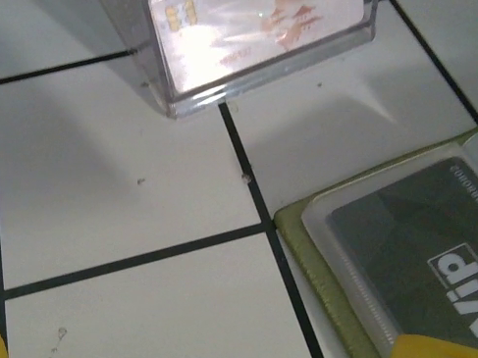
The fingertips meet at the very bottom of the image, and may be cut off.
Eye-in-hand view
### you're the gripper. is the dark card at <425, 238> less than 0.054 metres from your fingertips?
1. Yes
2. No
2

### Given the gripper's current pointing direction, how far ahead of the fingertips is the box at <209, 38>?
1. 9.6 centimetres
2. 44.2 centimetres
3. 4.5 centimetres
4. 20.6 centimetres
1

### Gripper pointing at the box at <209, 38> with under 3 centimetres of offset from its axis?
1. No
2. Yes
1

